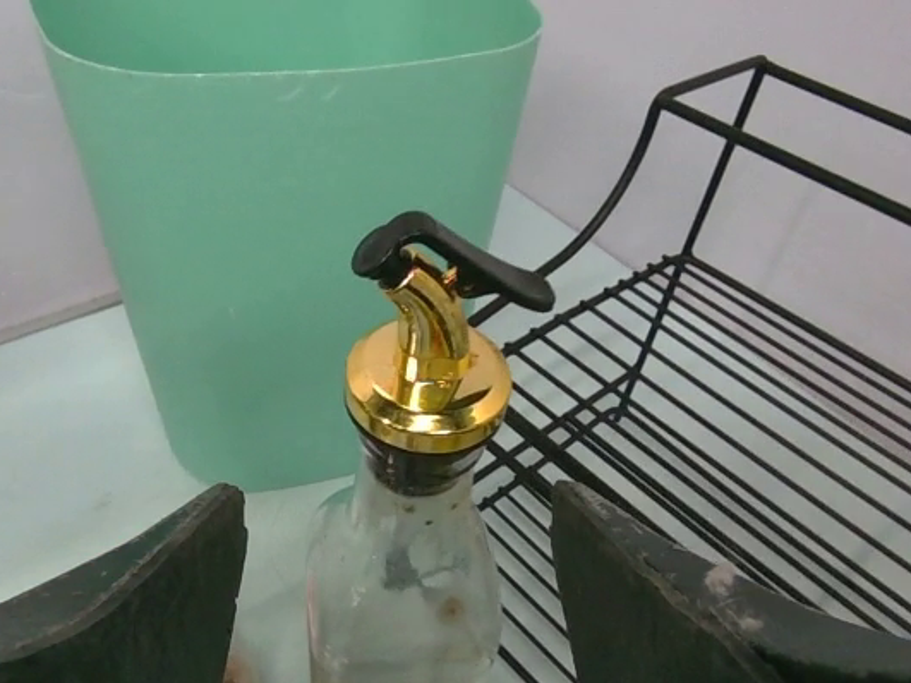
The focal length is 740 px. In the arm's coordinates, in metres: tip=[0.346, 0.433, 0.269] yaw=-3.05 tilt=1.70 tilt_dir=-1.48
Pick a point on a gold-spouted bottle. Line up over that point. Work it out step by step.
Gold-spouted bottle: pixel (404, 584)
Spot straight below the gripper: (383, 645)
Gap right in the picture ~ 0.004 m
Gap up in the picture ~ 0.006 m
Picture right, in the arm's axes = (cos(yaw), sin(yaw)) = (cos(-3.05), sin(-3.05)) = (-0.996, -0.091)
Picture up, in the arm's axes = (-sin(yaw), cos(yaw)) = (0.091, -0.996)
Move = gap right * picture right + gap up * picture up = 0.004 * (-0.996, -0.091) + 0.006 * (0.091, -0.996) = (-0.003, -0.006) m
Target = tip + move = (0.346, 0.433) + (-0.003, -0.006) = (0.343, 0.427) m
Distance to move = sqrt((-0.003)**2 + (-0.006)**2) = 0.007 m
Already lined up (within 0.02 m)? 0.007 < 0.02, so yes
